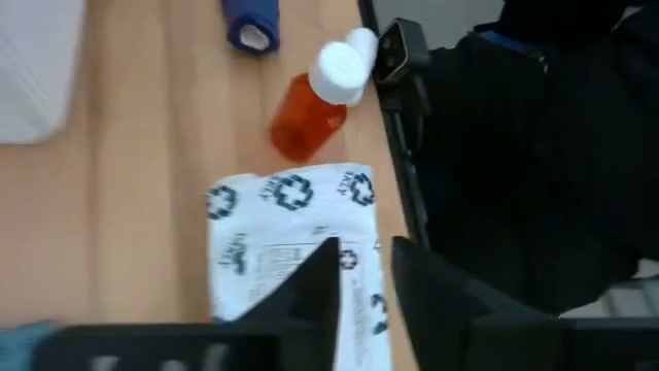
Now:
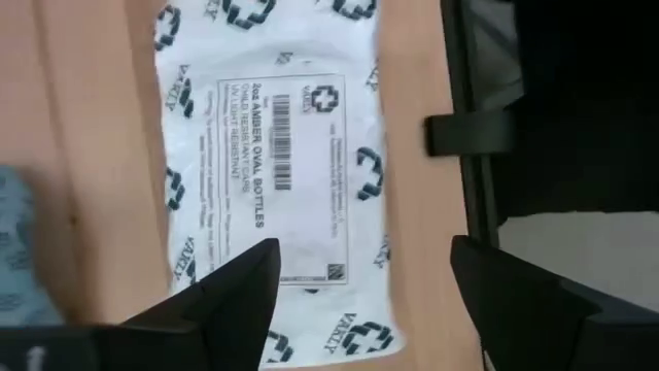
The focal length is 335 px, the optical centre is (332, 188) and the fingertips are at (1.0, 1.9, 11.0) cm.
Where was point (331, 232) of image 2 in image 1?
[356, 362]
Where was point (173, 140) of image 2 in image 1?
[224, 293]
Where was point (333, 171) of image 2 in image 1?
[355, 314]
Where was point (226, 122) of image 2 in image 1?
[272, 278]
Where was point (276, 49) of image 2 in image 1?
[314, 224]
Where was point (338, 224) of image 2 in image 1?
[360, 356]
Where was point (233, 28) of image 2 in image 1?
[281, 208]
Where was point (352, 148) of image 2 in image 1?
[368, 295]
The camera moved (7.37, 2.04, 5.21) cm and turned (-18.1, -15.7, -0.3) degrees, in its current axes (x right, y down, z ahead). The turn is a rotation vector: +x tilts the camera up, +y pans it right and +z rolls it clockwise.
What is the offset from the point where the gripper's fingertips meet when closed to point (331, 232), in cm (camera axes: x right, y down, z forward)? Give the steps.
In image 1: (356, 362)
Lens distortion: small
Without the rotation = (356, 362) rotated by (18.1, 15.7, 0.3) degrees = (445, 249)
Shift in x = 445 − 331 = 114 px
Pixels from centre = 445 − 332 = 113 px
Depth = (focal length × move right − pixels from centre × move ahead) / shift = (335 × 7.37 − 113 × 5.21) / 114 = (2468.95 − 588.73) / 114 = 1880.22 / 114 = 16.5 cm
Right of the camera = (x − centre x) × depth / focal length = (331 − 332) × 16.5 / 335 = 0.0 cm
Down from the camera = (y − centre y) × depth / focal length = (232 − 188) × 16.5 / 335 = 2.2 cm
From the fingertips = (right, down, depth) − fingertips = (0.0, 2.2, 16.5) − (1.0, 1.9, 11.0) = (-1.0, 0.3, 5.5) cm
Is that point where the fingertips would close? no
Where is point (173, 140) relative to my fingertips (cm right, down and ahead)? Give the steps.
In image 1: (224, 293)
Lens distortion: small
Without the rotation = (224, 293) rotated by (18.1, 15.7, 0.3) degrees = (322, 181)
Shift in x = 322 − 173 = 149 px
Pixels from centre = 322 − 332 = -10 px
Depth = (focal length × move right − pixels from centre × move ahead) / shift = (335 × 7.37 − (-10) × 5.21) / 149 = (2468.95 − (-52.1)) / 149 = 2521.05 / 149 = 16.9 cm
Right of the camera = (x − centre x) × depth / focal length = (173 − 332) × 16.9 / 335 = -8.0 cm
Down from the camera = (y − centre y) × depth / focal length = (140 − 188) × 16.9 / 335 = -2.4 cm
From the fingertips = (right, down, depth) − fingertips = (-8.0, -2.4, 16.9) − (1.0, 1.9, 11.0) = (-9.0, -4.3, 5.9) cm
Is that point where the fingertips would close? no
